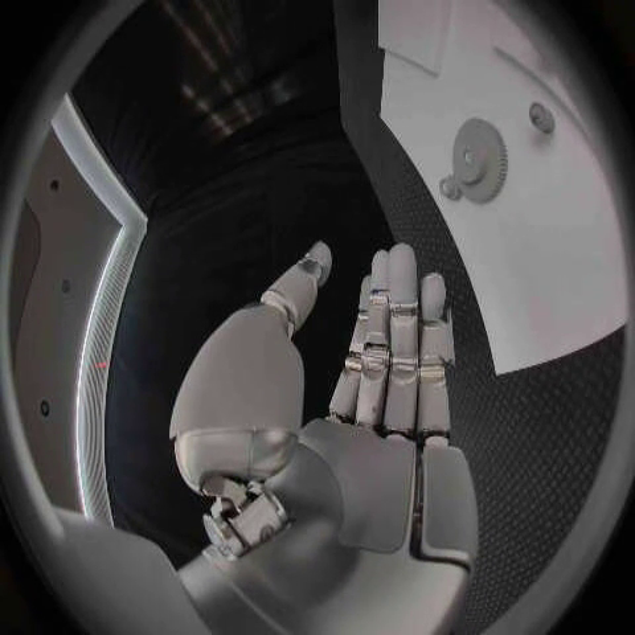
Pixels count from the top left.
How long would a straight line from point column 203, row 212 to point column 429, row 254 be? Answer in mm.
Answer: 1497 millimetres.
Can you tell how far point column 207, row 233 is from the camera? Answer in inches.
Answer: 41 inches.
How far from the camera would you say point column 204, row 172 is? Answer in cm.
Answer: 121 centimetres.
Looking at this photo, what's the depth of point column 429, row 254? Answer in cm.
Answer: 24 centimetres.
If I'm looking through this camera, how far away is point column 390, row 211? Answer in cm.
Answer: 34 centimetres.
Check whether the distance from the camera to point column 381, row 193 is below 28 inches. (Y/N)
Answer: Y.
